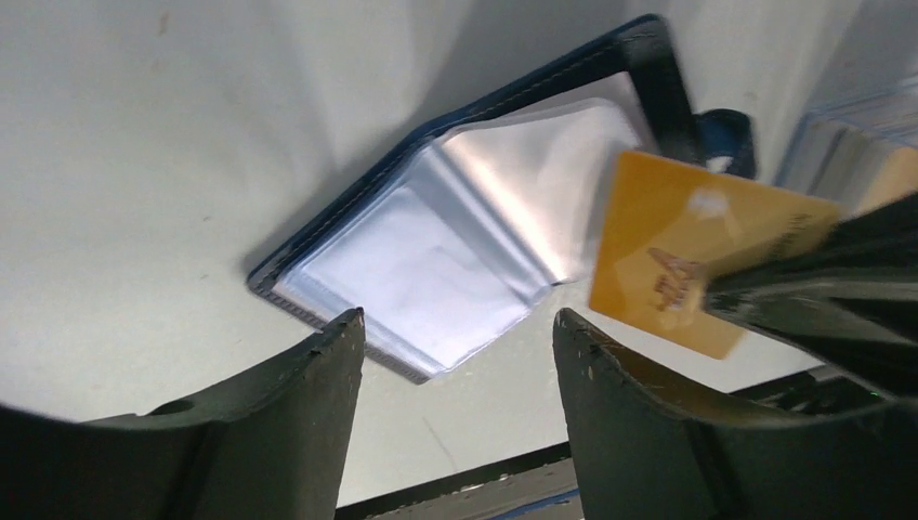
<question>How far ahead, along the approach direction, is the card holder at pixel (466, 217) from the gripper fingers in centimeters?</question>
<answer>4.3 centimeters</answer>
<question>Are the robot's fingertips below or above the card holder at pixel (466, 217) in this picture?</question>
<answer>below</answer>
